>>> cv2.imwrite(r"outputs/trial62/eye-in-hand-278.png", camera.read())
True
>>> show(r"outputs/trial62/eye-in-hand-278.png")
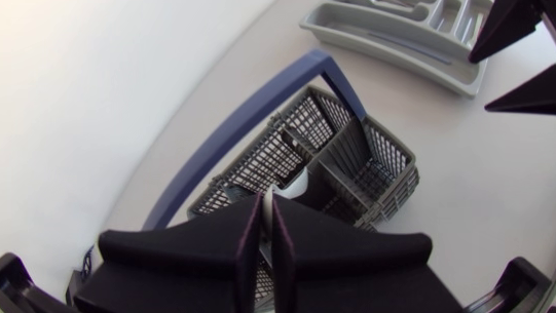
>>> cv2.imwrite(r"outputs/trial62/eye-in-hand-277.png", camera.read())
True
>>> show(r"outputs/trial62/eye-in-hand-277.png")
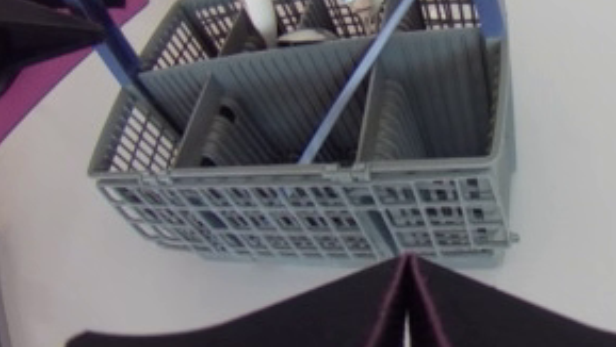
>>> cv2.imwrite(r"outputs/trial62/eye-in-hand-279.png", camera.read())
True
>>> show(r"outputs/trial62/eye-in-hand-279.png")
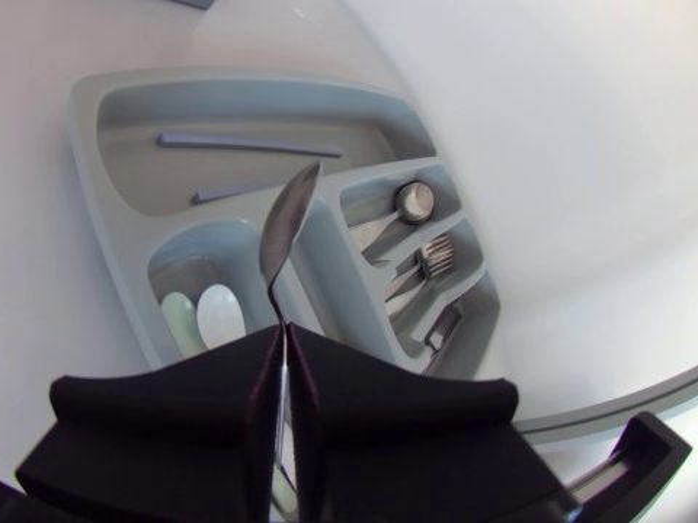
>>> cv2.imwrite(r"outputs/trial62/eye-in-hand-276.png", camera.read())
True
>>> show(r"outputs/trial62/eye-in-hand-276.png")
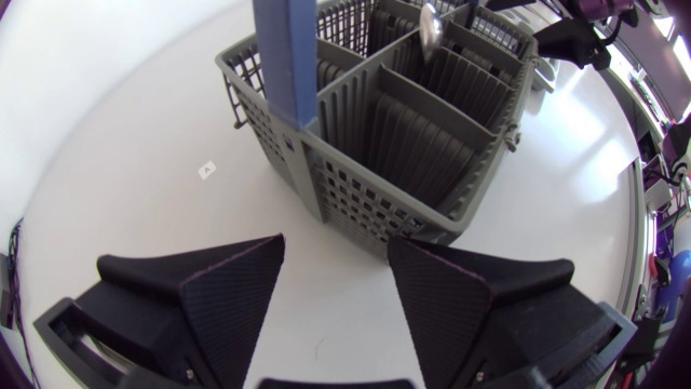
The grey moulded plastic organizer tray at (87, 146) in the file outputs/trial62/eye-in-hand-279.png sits 98 mm from the camera.
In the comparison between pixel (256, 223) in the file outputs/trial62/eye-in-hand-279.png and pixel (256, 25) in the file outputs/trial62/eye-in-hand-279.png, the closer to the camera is pixel (256, 223) in the file outputs/trial62/eye-in-hand-279.png.
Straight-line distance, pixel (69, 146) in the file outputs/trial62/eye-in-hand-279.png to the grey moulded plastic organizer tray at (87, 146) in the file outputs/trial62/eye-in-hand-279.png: 40 mm.
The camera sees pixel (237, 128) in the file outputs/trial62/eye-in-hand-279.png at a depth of 210 mm.
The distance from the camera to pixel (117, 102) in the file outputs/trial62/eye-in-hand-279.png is 117 mm.
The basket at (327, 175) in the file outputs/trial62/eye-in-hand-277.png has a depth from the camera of 216 mm.
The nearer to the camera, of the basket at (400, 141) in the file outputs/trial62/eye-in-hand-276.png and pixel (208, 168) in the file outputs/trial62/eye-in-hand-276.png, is the basket at (400, 141) in the file outputs/trial62/eye-in-hand-276.png.
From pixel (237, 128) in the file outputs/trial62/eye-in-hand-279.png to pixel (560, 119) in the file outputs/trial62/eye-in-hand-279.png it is 585 mm.
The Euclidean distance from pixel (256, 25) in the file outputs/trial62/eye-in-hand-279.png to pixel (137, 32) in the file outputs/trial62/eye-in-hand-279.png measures 158 mm.
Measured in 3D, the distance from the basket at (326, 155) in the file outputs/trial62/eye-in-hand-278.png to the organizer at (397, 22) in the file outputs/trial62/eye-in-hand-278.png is 297 mm.
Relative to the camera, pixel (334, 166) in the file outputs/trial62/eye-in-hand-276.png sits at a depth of 92 mm.
